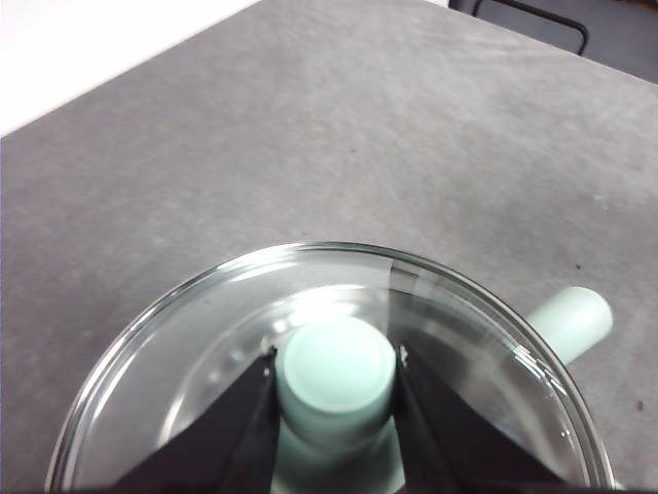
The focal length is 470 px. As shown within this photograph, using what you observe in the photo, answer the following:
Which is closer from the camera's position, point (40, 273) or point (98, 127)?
point (40, 273)

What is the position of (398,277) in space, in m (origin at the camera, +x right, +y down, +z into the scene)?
(0.026, 0.013, 0.198)

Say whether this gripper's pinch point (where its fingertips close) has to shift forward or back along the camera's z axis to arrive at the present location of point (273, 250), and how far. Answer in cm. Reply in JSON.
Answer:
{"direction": "forward", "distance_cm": 6.7}

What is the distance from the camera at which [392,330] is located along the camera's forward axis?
19.7cm

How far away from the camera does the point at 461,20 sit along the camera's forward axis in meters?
0.694

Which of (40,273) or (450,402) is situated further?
(40,273)

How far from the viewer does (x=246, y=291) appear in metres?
0.185

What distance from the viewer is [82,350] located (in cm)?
33.7

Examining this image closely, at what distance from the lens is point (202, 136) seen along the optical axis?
19.31 inches

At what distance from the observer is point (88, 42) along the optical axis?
0.500 meters

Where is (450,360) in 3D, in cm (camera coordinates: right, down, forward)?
(4.7, 4.6, 19.1)

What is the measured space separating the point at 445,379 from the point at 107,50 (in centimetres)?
52.5

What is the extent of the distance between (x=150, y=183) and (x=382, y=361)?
1.289 feet

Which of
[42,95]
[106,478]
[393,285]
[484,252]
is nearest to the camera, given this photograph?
[106,478]

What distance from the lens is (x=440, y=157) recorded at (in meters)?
0.500

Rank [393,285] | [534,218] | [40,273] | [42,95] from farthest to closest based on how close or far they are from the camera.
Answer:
[42,95]
[534,218]
[40,273]
[393,285]

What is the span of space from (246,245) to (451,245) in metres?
0.185

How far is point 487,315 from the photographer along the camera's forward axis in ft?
0.606

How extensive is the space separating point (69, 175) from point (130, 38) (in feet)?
0.658

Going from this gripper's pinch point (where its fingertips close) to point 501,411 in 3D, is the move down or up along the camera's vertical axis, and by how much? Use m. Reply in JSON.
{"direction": "down", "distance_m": 0.032}

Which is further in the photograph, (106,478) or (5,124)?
(5,124)

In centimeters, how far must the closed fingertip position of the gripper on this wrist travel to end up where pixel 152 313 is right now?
8.0

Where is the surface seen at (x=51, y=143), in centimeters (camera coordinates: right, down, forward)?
(-28.3, -10.3, 46.6)

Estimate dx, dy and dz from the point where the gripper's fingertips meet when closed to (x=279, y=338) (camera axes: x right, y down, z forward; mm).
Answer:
(-24, 6, 62)

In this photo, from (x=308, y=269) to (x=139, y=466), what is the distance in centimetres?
12.5

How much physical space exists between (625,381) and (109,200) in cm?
45.6

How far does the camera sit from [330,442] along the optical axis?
0.345 ft
